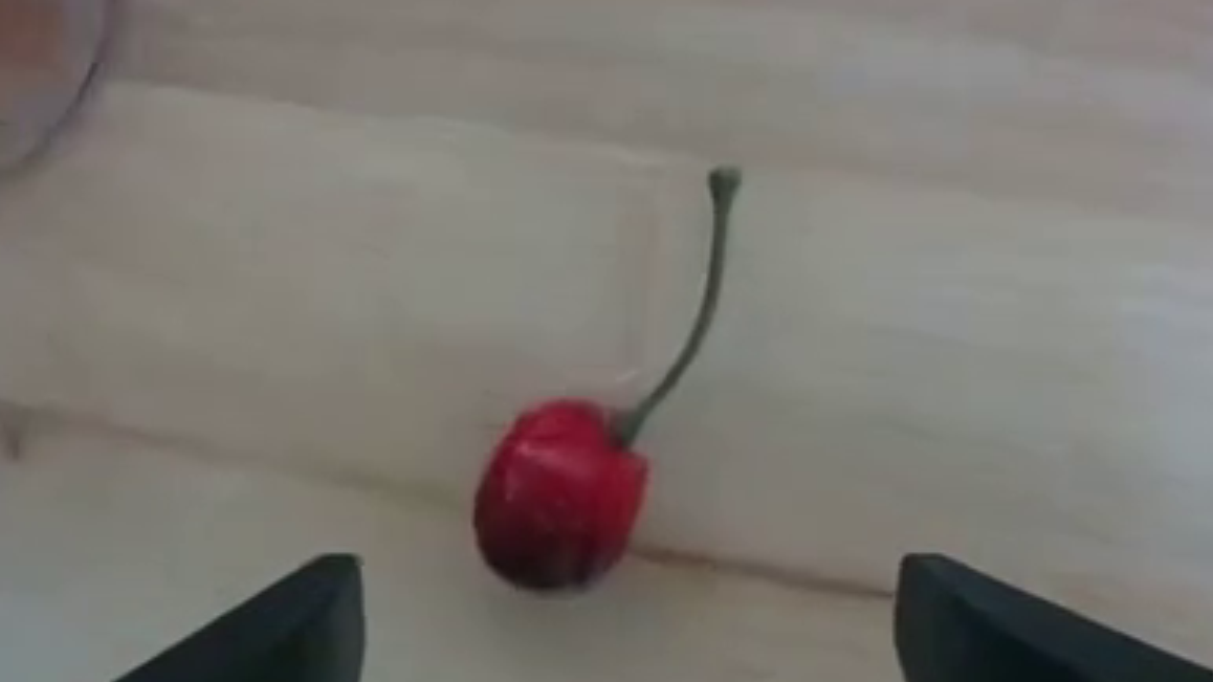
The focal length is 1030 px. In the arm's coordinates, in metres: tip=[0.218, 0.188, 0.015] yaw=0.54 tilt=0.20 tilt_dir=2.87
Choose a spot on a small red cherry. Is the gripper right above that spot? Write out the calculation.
Small red cherry: at (567, 495)
Going straight down, the gripper lands at: (669, 528)
Offset right in the image ≈ -0.011 m
Offset up in the image ≈ 0.008 m
Image right, in the arm's axes = (cos(yaw), sin(yaw)) = (cos(0.54), sin(0.54)) = (0.858, 0.514)
Image up, in the arm's axes = (-sin(yaw), cos(yaw)) = (-0.514, 0.858)
Move = offset right · image right + offset up · image up = -0.011 · (0.858, 0.514) + 0.008 · (-0.514, 0.858) = (-0.014, 0.001) m
New position = tip + move = (0.218, 0.188) + (-0.014, 0.001) = (0.204, 0.189) m
Length of the move = √((-0.014)² + 0.001²) = 0.014 m
Lined up (within 0.02 m)? 0.014 < 0.02, so yes
